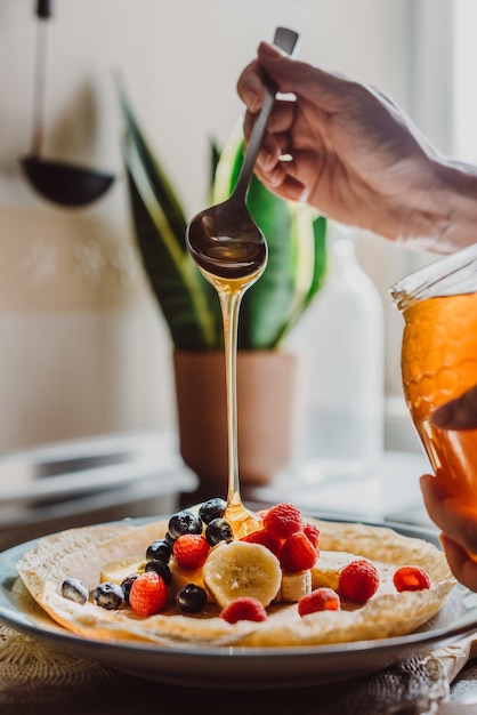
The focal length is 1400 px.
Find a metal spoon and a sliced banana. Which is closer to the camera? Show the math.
Metal spoon: at (232, 217), depth ≈ 85.7 cm
Sliced banana: at (242, 572), depth ≈ 73.5 cm
Compare the depths: 73.5 < 85.7
Closer: sliced banana
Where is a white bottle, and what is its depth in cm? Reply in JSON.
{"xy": [344, 368], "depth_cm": 136.2}
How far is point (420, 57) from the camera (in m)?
1.655
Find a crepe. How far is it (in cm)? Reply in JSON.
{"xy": [209, 623], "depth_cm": 67.2}
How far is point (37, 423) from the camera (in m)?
1.270
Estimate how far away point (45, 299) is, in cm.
126.9
